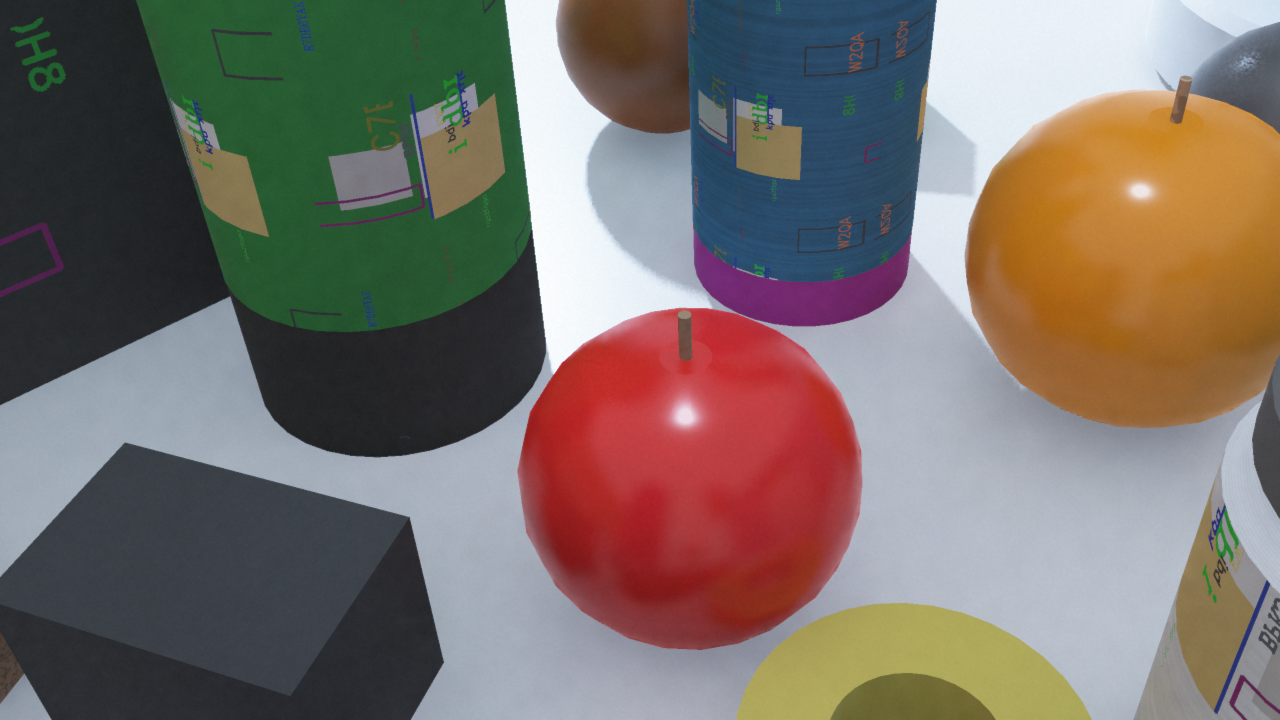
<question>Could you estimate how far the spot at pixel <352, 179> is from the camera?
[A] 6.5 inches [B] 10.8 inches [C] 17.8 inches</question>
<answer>B</answer>
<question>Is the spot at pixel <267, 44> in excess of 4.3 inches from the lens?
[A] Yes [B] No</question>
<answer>A</answer>
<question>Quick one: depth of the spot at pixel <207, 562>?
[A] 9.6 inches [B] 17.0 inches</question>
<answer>A</answer>
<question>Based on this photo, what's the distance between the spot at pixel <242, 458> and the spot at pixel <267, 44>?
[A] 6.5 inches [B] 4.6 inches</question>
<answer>B</answer>
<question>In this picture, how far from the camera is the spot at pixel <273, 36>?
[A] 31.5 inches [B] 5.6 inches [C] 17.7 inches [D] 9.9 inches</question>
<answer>D</answer>
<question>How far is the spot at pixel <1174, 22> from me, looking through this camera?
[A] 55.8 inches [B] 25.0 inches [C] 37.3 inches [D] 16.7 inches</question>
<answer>D</answer>
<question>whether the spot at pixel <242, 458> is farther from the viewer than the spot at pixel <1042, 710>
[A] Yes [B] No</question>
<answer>A</answer>
